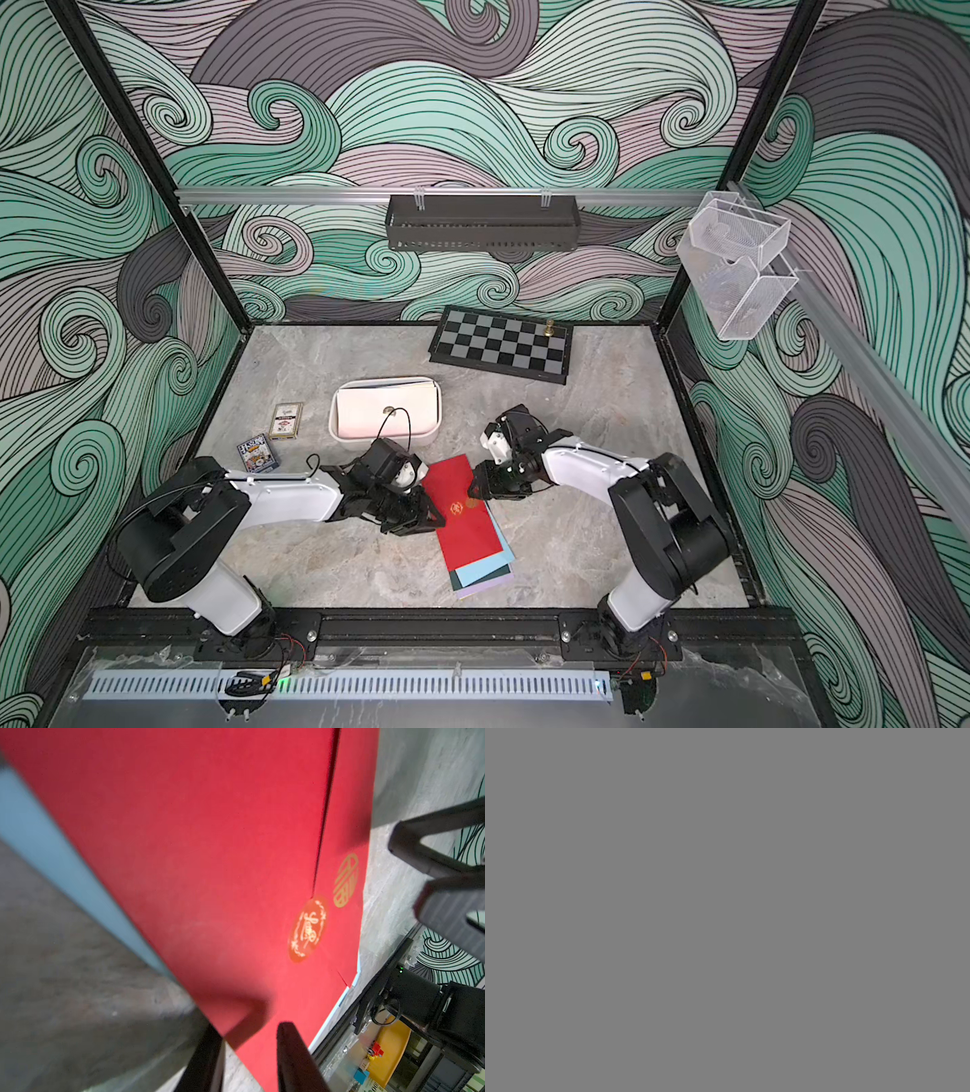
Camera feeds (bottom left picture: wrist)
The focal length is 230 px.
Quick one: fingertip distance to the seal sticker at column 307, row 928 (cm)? 5.3 cm.
